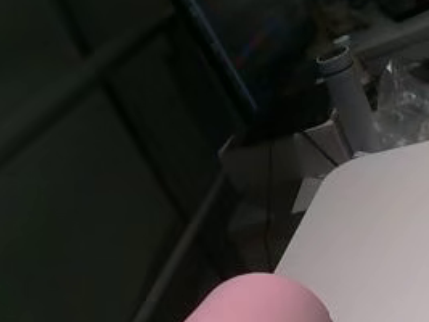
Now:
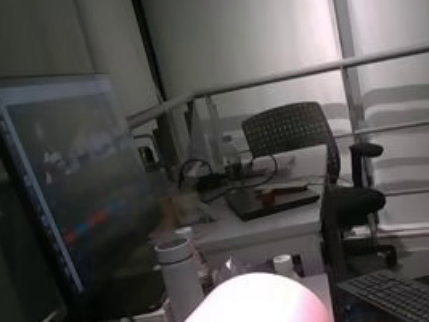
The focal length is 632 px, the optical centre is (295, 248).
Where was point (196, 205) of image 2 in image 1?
[348, 13]
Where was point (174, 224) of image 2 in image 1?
[329, 36]
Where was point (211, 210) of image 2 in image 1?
[363, 15]
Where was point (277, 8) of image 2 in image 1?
out of view
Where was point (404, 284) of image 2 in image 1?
out of view
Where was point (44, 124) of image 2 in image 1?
out of view
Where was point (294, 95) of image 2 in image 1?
out of view
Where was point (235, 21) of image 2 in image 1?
out of view
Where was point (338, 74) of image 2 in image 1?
out of view
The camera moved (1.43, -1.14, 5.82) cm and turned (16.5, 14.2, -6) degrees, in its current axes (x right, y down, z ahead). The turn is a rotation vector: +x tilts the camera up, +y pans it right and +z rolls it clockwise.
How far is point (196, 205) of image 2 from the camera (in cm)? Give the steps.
Same point in image 1: (348, 13)
Lens distortion: small
With the camera's turn undone = (348, 13) rotated by (-16.5, -14.2, 6) degrees = (205, 203)
Disparity in x = 205 - 196 = 9 px, too small to triangulate
Depth ~ 174.9 cm
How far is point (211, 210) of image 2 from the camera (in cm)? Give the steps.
Same point in image 1: (363, 15)
Lens distortion: small
With the camera's turn undone = (363, 15) rotated by (-16.5, -14.2, 6) degrees = (219, 207)
Disparity in x = 219 - 211 = 8 px, too small to triangulate
Depth ~ 183.1 cm
